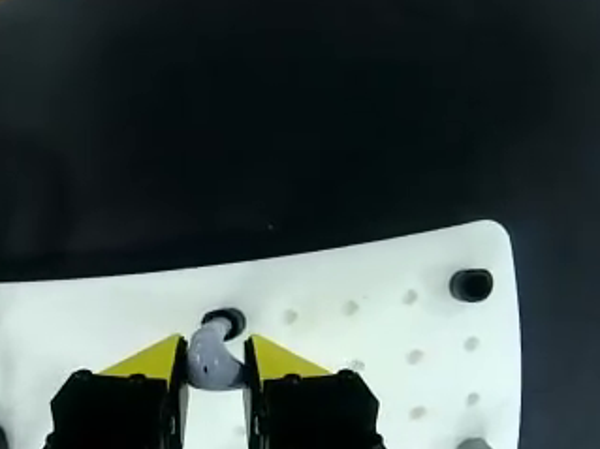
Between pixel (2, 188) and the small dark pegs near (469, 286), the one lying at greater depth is pixel (2, 188).
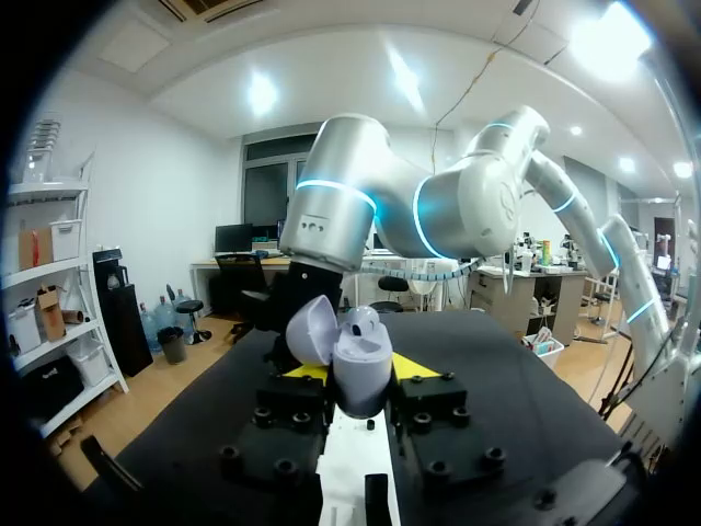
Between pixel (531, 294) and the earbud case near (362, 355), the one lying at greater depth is pixel (531, 294).
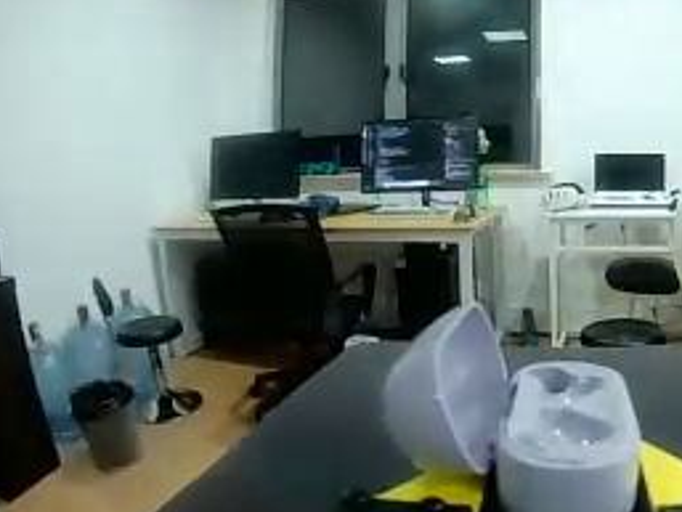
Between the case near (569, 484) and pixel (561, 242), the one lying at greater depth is pixel (561, 242).
